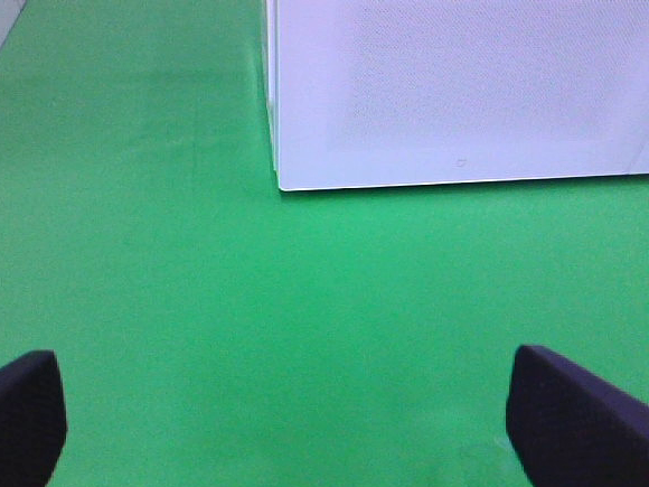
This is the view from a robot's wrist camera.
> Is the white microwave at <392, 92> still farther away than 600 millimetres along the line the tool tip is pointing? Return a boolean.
false
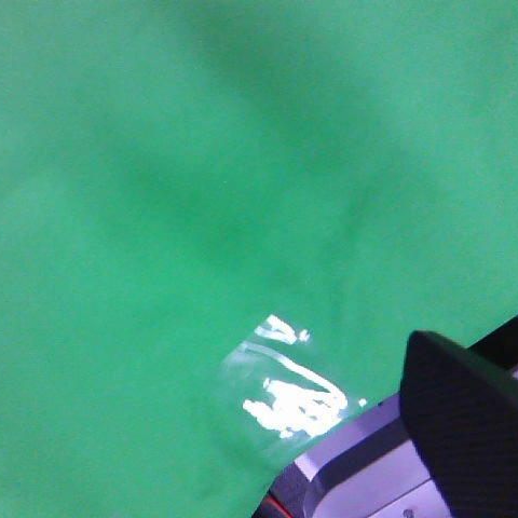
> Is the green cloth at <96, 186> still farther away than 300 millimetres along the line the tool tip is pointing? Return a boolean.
false
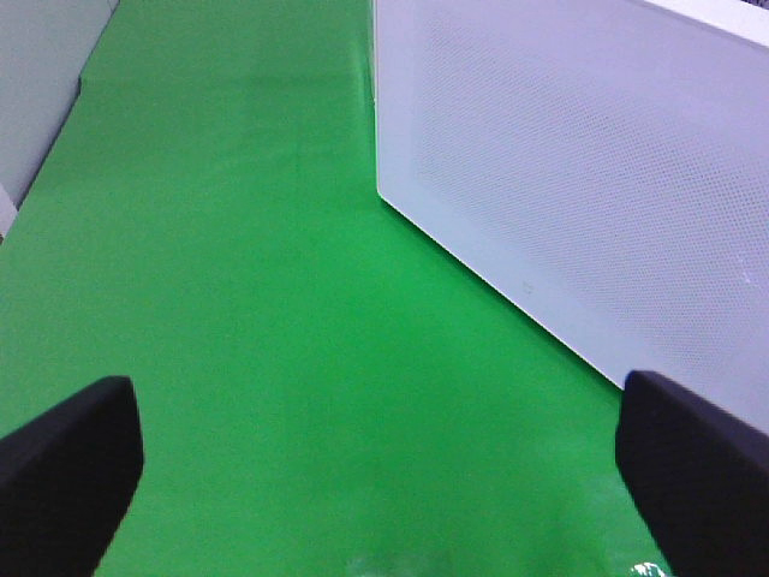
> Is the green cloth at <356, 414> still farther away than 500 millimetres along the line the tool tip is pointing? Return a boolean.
false
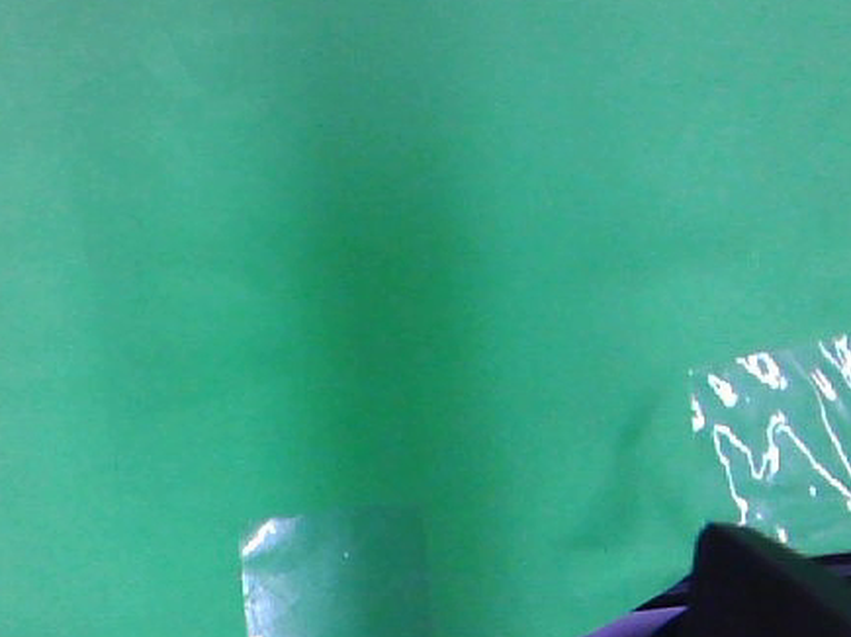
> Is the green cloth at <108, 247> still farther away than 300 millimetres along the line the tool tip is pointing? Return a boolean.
false
